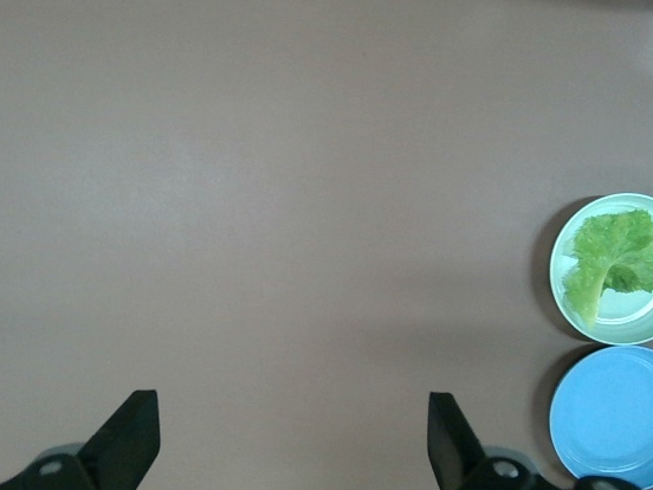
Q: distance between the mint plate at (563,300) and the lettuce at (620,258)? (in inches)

3.6

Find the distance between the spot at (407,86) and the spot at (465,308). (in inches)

12.0

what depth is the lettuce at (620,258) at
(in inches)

23.7

